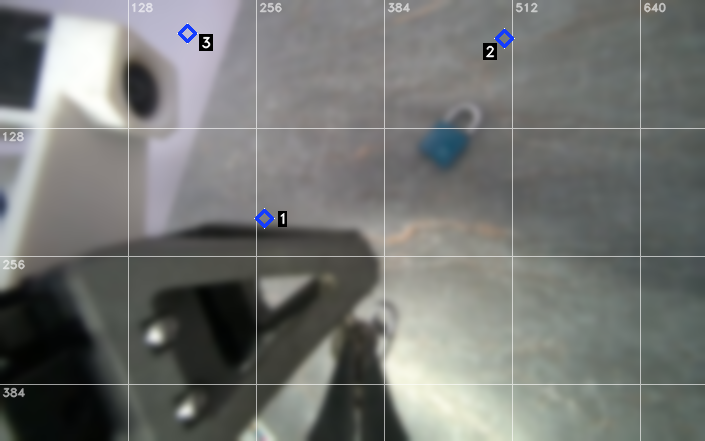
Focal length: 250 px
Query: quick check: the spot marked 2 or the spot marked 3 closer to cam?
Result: The spot marked 2, I think.
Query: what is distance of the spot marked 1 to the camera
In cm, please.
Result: About 37.9 cm from the camera.
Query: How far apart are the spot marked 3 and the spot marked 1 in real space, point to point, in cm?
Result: My estimate is 43.6 cm.
